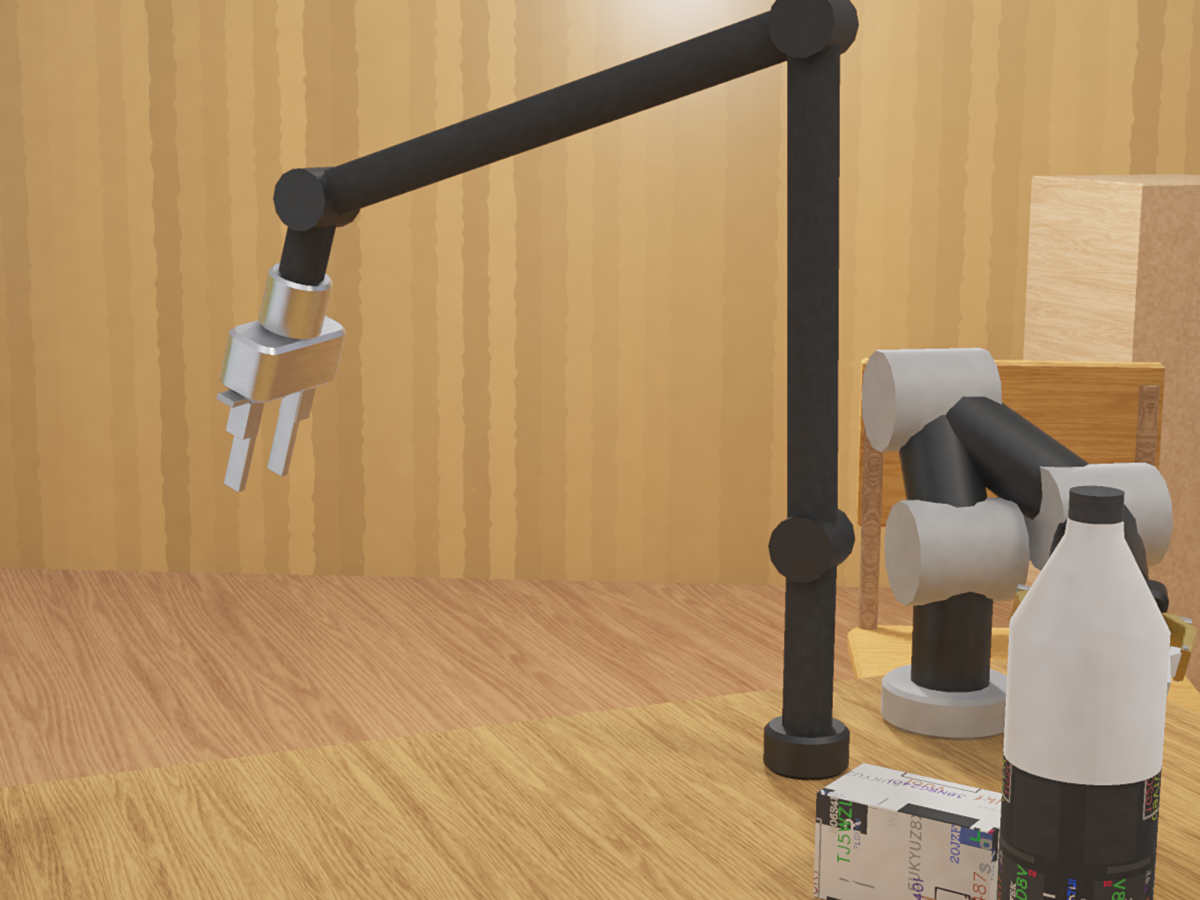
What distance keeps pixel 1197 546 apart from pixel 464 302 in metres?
1.909

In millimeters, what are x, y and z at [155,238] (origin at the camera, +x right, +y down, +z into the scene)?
(-1106, -526, 4747)

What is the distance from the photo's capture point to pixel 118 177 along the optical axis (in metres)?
4.725

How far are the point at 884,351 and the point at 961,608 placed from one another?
23.1 cm

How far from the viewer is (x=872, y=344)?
15.380 feet

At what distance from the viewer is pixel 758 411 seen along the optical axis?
4735mm

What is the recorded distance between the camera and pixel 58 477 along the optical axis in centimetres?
487.5

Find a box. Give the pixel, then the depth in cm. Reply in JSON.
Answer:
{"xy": [905, 838], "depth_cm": 122.9}

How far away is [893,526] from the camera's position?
162.2 centimetres

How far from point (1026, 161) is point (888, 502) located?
2108mm

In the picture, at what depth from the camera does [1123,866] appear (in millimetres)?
1061

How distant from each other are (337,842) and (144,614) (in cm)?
326.5

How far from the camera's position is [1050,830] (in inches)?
41.82

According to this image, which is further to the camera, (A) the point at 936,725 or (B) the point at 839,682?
(B) the point at 839,682

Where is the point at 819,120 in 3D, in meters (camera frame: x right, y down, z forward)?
(0.163, -0.244, 1.413)

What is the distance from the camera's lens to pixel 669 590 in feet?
15.601

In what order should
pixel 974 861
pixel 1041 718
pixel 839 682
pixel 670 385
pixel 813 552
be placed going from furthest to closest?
pixel 670 385, pixel 839 682, pixel 813 552, pixel 974 861, pixel 1041 718

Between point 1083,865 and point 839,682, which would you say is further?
point 839,682
